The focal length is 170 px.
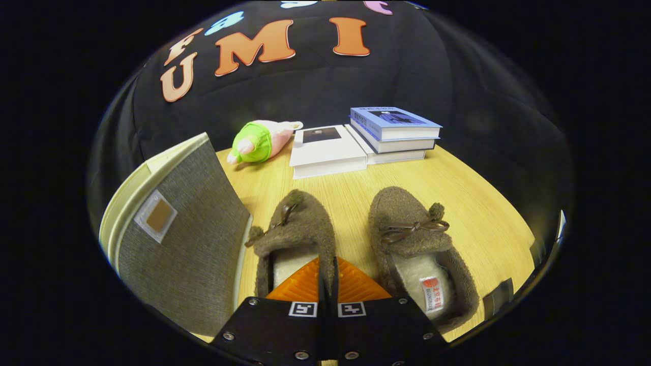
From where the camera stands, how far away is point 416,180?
0.305 meters

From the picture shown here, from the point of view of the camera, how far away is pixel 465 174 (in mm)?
296

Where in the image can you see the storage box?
(188, 249)

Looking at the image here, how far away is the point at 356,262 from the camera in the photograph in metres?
0.187

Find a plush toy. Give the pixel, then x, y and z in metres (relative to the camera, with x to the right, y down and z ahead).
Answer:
[259,142], at (-0.167, -0.127, 0.352)

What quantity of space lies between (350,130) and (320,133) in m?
0.095

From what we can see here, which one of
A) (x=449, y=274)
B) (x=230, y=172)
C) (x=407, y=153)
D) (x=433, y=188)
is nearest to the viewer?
(x=449, y=274)

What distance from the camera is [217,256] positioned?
13.4 centimetres

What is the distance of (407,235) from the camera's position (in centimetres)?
12.6

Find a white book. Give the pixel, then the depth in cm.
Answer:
(328, 153), 35.9 cm

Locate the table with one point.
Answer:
(488, 214)

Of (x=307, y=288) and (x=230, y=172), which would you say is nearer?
(x=307, y=288)

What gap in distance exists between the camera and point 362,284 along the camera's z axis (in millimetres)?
91

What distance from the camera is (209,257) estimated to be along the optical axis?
0.390 ft

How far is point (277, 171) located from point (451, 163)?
0.439 m

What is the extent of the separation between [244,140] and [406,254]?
1.256 feet

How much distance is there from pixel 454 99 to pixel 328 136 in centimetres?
68.7

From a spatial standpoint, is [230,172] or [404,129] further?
[230,172]

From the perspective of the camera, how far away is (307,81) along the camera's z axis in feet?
1.725

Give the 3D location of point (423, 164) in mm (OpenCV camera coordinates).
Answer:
(220, -67, 348)

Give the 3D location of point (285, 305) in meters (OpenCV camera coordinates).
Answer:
(-0.023, 0.066, 0.062)
